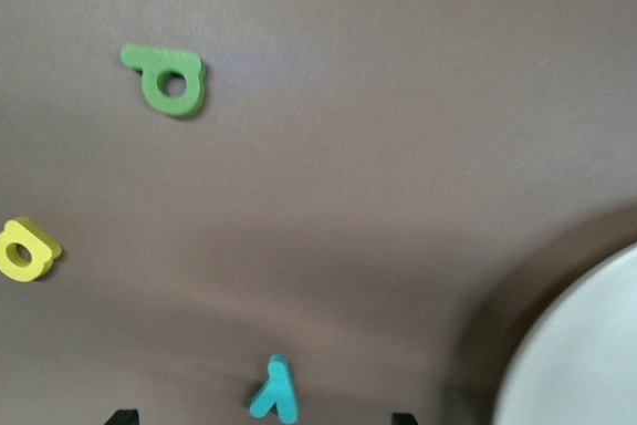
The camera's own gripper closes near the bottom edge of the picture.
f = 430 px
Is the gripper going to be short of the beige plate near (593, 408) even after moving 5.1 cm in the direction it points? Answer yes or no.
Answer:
no
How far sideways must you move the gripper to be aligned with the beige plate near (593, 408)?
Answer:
right 15.5 cm
